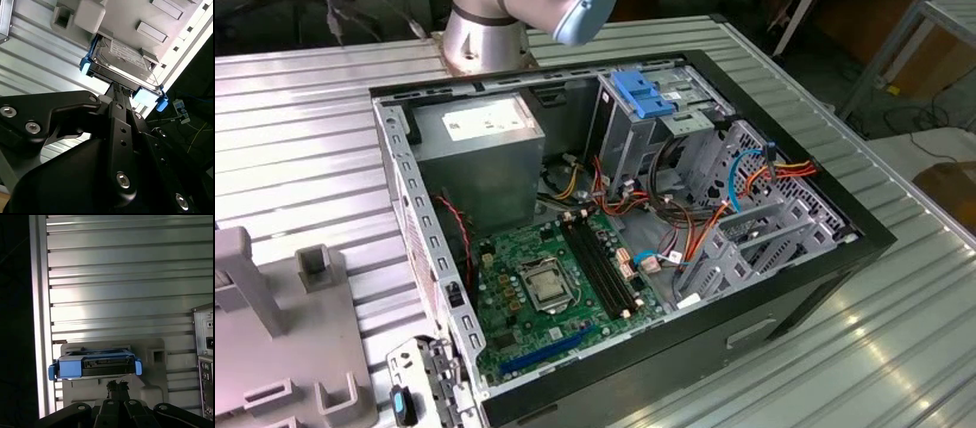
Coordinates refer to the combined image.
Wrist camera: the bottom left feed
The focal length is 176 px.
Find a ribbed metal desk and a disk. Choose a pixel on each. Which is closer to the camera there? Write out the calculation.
Ribbed metal desk: at (120, 282), depth ≈ 38.2 cm
Disk: at (95, 365), depth ≈ 21.7 cm
Compare the depths: 21.7 < 38.2
Closer: disk
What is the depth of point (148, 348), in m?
0.37
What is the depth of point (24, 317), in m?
1.20
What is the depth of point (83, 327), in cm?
37.5
